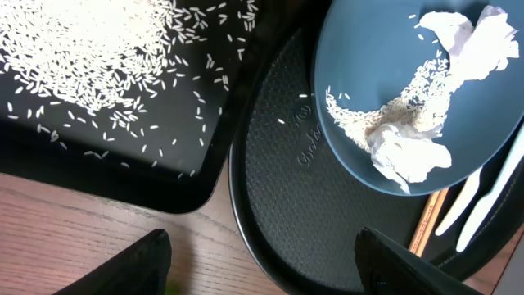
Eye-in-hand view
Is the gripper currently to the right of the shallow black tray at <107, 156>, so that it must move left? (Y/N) Y
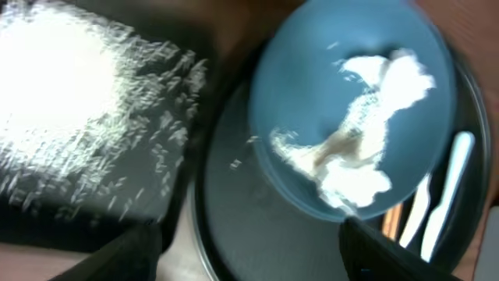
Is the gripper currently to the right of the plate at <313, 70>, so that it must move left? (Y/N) N
